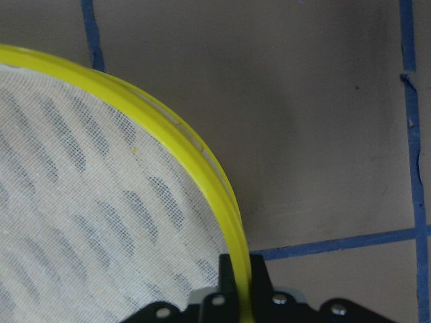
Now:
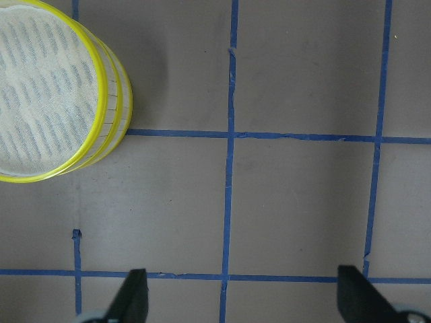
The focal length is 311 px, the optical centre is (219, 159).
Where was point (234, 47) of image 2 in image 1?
[412, 70]
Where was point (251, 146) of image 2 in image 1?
out of view
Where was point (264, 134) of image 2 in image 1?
out of view
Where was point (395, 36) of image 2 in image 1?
out of view
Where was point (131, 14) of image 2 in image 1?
[207, 41]
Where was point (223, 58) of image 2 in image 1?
[394, 95]
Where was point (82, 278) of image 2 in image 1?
out of view
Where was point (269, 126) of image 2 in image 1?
out of view
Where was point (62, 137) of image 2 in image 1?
out of view
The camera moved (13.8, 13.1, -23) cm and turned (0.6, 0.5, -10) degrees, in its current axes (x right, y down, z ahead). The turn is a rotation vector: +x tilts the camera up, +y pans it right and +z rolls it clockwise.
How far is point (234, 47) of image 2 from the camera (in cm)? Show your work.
Match in image 1: (412, 70)
Lens distortion: small
With the camera's turn undone = (412, 70) rotated by (-0.6, -0.5, 10) degrees = (420, 108)
Shift in x = 420 - 234 = 186 px
Pixels from centre = 420 - 219 = 201 px
Depth = (focal length × move right - pixels from centre × move ahead) / shift = (311 × 13.8 - 201 × (-23)) / 186 = (4291.8 - (-4623)) / 186 = 8914.8 / 186 = 47.9 cm
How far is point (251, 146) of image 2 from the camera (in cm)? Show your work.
Match in image 1: out of view, so can't triangulate
Estimated depth ≈ 49.7 cm
